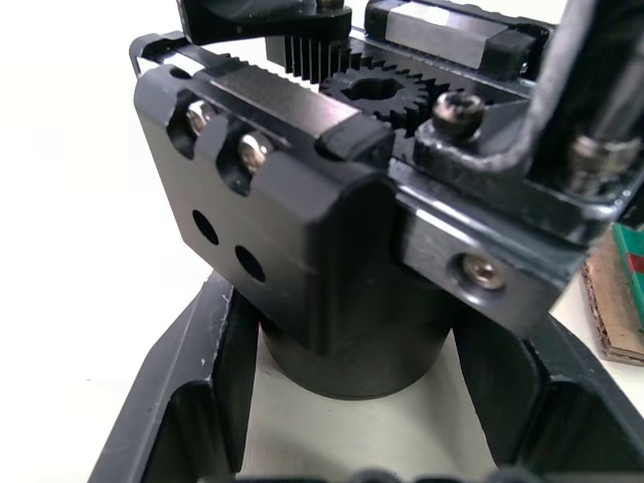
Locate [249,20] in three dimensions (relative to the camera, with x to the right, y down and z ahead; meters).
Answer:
(-0.012, -0.034, 0.063)

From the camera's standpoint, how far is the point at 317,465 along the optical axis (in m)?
0.082

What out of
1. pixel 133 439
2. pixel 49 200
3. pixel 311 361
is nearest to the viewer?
pixel 133 439

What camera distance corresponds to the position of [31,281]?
105 millimetres

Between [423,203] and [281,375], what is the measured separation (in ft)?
0.202

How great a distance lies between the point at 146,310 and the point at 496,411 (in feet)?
0.271

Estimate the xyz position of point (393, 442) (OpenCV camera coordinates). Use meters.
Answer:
(0.015, 0.044, 0.085)

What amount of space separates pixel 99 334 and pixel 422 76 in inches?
3.59

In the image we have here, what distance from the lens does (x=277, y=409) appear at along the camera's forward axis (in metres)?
0.088

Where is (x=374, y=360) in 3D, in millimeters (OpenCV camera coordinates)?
(9, 22, 72)

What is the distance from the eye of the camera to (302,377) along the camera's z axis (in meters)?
0.081

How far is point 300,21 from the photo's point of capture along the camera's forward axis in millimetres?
67

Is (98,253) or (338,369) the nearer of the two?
(338,369)

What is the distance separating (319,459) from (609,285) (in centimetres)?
9.5

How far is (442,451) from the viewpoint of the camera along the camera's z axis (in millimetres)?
84

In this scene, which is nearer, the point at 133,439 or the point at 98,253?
the point at 133,439

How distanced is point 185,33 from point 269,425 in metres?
0.077

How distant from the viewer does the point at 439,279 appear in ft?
0.164

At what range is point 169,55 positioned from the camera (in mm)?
62

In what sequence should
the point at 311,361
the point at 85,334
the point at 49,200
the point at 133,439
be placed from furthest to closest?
the point at 49,200, the point at 85,334, the point at 311,361, the point at 133,439

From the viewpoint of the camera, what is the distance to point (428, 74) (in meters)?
0.061

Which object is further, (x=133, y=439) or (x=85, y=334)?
(x=85, y=334)

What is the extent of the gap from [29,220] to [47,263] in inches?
0.82
